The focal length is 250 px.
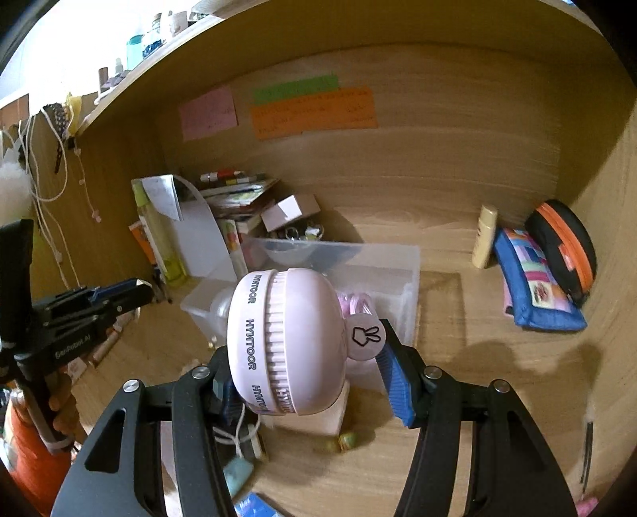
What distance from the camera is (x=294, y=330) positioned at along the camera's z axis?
2.91 inches

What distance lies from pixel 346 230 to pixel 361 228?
2.8cm

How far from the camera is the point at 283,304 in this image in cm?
8.0

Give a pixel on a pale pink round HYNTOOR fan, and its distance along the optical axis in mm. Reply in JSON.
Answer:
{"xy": [286, 346], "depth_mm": 72}

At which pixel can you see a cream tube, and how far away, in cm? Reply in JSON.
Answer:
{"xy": [483, 237], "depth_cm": 30.2}

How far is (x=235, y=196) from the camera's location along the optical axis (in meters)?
0.361

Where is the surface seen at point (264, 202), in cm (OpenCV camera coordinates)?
(-8.3, -10.3, 39.3)

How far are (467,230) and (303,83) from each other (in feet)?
1.164

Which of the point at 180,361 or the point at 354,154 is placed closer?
the point at 180,361

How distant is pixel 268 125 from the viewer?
14.26 inches

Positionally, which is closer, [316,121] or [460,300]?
[460,300]

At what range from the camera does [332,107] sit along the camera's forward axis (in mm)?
317

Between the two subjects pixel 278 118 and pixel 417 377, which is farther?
pixel 278 118

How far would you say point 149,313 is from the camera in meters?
0.373

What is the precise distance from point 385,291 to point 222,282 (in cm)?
22.7

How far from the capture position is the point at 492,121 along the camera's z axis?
241 millimetres

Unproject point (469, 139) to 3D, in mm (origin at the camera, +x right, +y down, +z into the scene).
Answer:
(227, -182, 272)

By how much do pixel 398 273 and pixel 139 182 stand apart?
437 mm

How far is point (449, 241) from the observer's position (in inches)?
14.75
